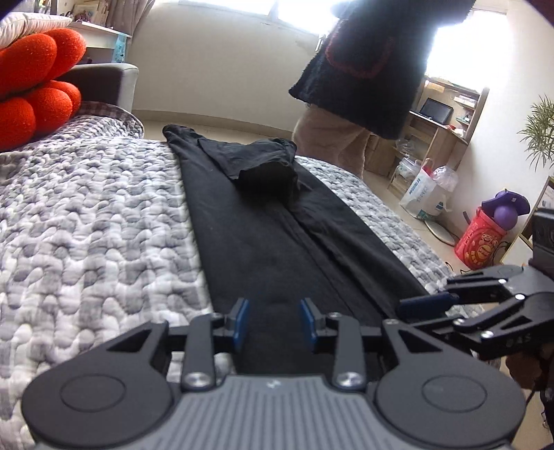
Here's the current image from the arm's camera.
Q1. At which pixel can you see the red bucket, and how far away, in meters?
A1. (479, 242), 1.28 m

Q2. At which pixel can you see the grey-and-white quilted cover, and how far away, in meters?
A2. (90, 221), 0.20 m

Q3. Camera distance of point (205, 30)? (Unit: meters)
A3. 1.51 m

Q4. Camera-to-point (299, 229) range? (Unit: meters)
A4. 0.28 m

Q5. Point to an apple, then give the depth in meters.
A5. no apple visible

